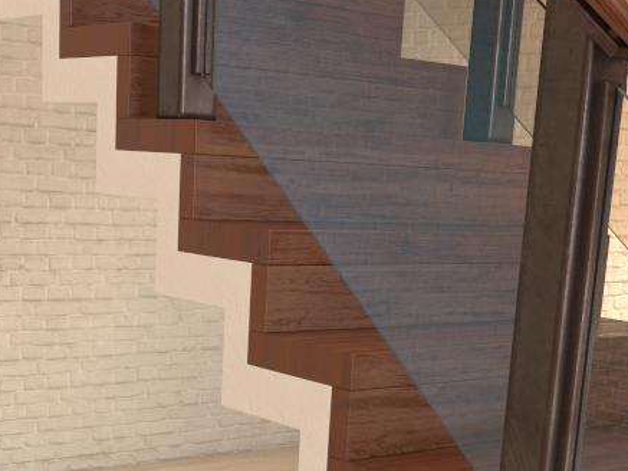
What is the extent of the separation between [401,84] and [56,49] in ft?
3.56

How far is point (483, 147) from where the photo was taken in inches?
78.5

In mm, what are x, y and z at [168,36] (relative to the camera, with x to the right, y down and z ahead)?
(-287, -382, 2600)

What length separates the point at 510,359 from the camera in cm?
188

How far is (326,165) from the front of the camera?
7.47 feet

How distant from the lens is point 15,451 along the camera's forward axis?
20.2ft

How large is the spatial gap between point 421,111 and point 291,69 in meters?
0.35

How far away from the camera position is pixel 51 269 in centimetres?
622

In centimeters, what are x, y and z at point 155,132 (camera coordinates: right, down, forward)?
(-32, -20, 262)

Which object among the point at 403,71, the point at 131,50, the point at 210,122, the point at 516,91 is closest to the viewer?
the point at 516,91

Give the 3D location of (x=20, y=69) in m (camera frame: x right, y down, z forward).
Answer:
(-1.36, -0.75, 6.07)

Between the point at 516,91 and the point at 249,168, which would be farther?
the point at 249,168

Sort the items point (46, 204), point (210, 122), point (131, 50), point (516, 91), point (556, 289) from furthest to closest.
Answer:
point (46, 204) > point (131, 50) > point (210, 122) > point (516, 91) > point (556, 289)

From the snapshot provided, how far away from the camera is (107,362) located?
6454 millimetres

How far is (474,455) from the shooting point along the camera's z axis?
1984mm

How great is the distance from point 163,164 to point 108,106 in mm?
245

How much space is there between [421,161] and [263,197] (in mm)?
603

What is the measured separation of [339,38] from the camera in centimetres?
226

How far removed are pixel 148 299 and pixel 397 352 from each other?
4.58 m

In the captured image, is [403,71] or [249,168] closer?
[403,71]

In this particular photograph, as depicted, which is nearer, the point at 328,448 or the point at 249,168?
the point at 328,448

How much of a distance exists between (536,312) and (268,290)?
0.64 metres

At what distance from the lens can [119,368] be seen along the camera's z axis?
650 cm
